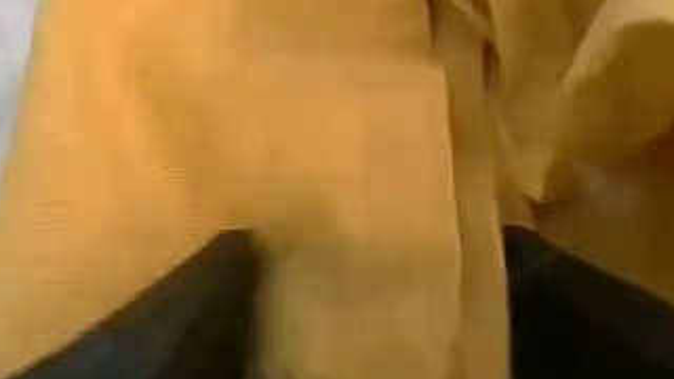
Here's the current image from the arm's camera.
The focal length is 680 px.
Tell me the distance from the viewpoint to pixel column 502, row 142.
4.0 inches.
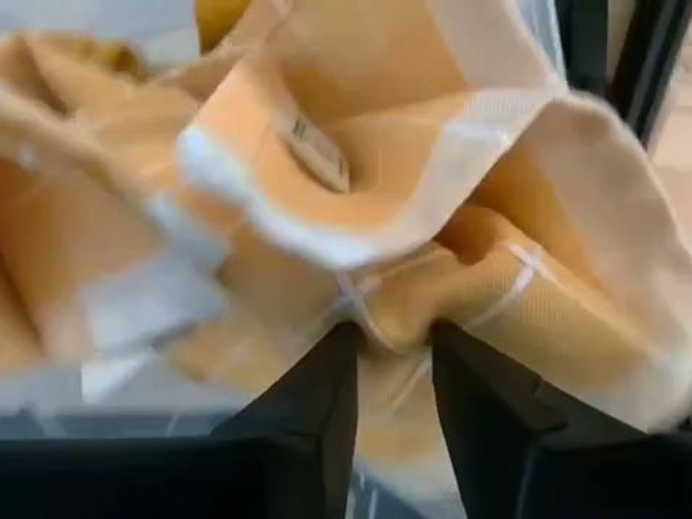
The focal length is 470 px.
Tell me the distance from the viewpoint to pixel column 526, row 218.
5.0 inches.
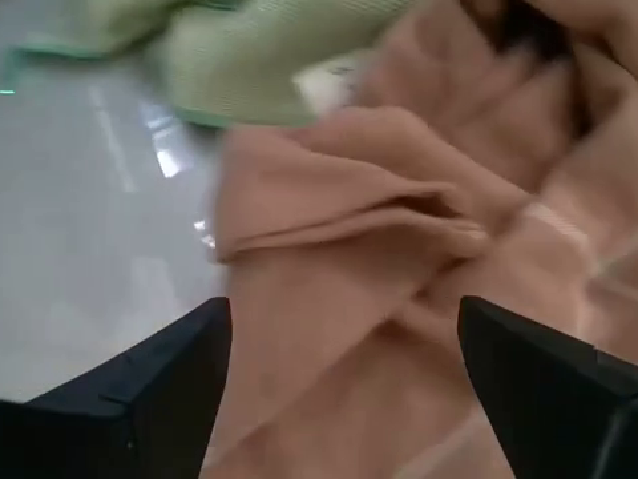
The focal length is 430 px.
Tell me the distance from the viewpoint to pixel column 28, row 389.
8.0 inches.
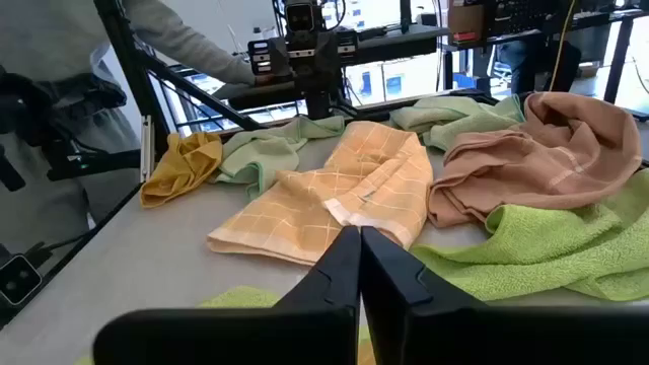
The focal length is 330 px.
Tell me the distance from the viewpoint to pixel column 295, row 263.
14.4 inches.
